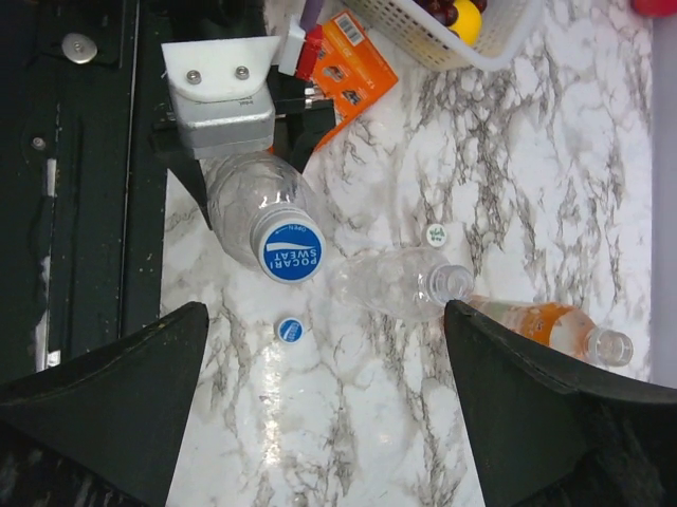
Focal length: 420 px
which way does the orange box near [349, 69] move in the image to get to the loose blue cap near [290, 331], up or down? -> down
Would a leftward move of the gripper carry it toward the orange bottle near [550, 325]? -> No
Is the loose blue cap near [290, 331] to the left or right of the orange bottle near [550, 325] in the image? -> left
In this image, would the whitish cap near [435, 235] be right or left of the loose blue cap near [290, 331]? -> right
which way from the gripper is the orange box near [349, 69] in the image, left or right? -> right
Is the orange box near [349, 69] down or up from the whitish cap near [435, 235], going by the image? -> up
